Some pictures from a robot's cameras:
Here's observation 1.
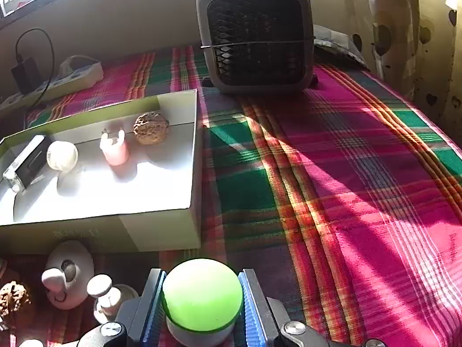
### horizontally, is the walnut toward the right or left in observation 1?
Left.

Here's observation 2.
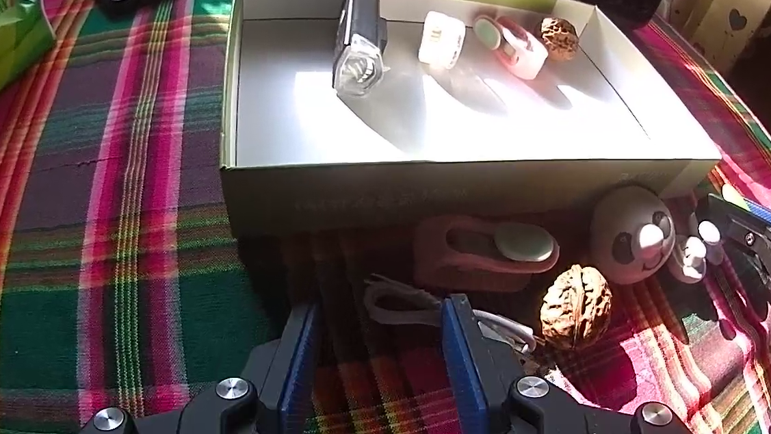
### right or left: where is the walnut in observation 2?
Right.

